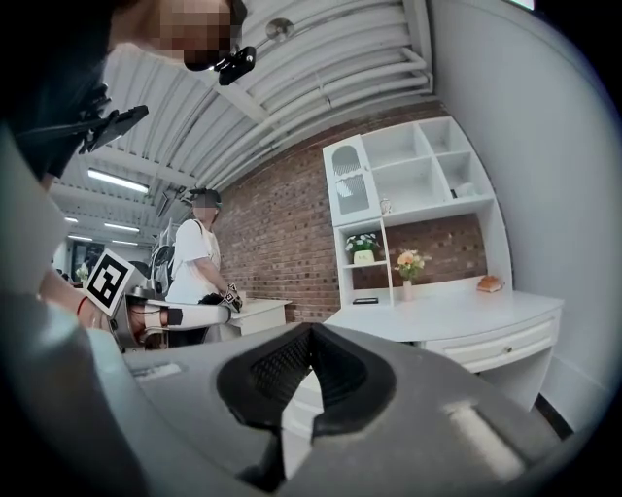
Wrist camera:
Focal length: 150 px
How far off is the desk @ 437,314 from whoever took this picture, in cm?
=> Around 46.3 cm.
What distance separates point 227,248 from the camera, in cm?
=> Around 195.9 cm.
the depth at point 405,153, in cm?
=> Around 93.2 cm.
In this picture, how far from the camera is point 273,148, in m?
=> Around 1.548 m.
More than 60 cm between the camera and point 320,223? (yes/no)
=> Yes.
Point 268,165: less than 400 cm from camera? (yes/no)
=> Yes.
